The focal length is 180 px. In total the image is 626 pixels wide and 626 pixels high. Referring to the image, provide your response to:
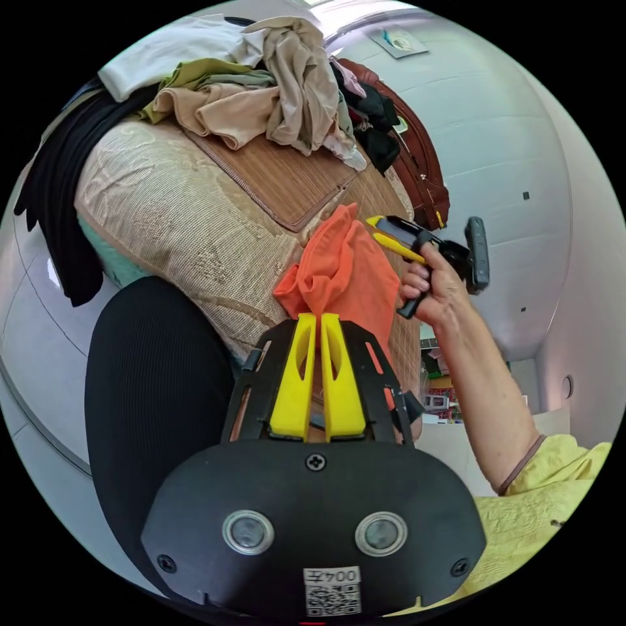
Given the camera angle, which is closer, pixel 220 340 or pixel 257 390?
pixel 257 390

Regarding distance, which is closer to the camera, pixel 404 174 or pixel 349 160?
pixel 349 160

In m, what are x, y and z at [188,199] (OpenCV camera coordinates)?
(-0.131, -0.124, 0.141)

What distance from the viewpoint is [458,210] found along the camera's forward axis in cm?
191.3

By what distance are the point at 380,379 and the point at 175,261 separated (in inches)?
8.13

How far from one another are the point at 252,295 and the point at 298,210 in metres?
0.251

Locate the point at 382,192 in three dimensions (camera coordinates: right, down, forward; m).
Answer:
(0.521, -0.969, 1.159)

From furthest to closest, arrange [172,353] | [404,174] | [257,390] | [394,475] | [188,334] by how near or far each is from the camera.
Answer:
[404,174] → [188,334] → [172,353] → [257,390] → [394,475]

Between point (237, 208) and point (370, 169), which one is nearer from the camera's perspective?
point (237, 208)

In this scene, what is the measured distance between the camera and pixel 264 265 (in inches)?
8.26

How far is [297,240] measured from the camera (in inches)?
12.02

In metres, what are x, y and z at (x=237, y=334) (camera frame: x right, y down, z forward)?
(-0.088, 0.017, 0.200)

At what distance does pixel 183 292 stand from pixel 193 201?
10.1cm

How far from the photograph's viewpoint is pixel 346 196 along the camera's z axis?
56.5 centimetres

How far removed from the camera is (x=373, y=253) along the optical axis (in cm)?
54.7

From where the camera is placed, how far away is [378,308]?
520mm

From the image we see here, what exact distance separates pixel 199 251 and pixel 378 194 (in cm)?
126.4

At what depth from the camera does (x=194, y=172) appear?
0.503 ft

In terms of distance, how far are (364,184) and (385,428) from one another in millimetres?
1111

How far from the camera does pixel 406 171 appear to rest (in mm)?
1652

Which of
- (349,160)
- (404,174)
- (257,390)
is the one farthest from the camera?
(404,174)

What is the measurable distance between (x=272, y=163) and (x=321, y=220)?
0.581 ft

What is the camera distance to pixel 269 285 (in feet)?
0.695
